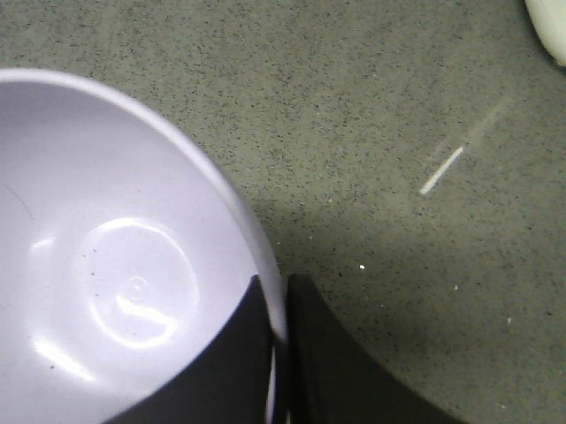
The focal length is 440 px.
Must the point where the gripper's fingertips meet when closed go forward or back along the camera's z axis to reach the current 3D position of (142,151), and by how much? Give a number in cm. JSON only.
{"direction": "forward", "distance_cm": 1.9}

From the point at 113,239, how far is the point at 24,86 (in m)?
0.063

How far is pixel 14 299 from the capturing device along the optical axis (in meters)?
0.161

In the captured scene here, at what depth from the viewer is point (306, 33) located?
442 mm

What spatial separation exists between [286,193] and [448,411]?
0.203m

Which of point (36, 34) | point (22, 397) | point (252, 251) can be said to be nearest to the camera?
point (252, 251)

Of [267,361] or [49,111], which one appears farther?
[49,111]

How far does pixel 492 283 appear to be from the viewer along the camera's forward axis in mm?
362

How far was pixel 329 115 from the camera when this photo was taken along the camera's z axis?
1.330ft

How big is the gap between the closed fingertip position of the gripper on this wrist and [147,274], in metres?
0.063

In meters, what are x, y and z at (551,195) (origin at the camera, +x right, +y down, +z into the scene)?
(0.242, -0.002, 0.400)

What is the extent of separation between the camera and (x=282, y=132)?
0.393m

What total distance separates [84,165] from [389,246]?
26.8 centimetres

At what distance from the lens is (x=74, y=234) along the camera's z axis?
162 mm

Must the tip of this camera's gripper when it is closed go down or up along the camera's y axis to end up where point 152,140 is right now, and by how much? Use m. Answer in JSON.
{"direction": "up", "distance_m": 0.048}

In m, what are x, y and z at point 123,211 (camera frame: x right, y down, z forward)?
(-0.057, 0.005, 0.158)

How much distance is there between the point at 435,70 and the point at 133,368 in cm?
39.8

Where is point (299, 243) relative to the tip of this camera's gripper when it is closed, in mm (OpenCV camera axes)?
(13, 6, 230)

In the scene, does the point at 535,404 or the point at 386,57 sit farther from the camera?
the point at 386,57

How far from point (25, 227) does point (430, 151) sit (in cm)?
33.8

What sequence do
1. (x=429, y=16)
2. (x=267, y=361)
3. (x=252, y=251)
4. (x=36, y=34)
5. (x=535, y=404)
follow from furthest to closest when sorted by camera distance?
1. (x=429, y=16)
2. (x=36, y=34)
3. (x=535, y=404)
4. (x=252, y=251)
5. (x=267, y=361)

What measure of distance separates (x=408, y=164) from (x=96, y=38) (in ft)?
1.016

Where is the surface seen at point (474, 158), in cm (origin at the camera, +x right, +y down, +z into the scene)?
(17.6, -3.7, 40.6)

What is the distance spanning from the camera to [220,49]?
1.387ft

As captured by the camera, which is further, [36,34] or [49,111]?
[36,34]

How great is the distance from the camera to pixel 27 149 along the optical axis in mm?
143

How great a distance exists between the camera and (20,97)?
0.123 meters
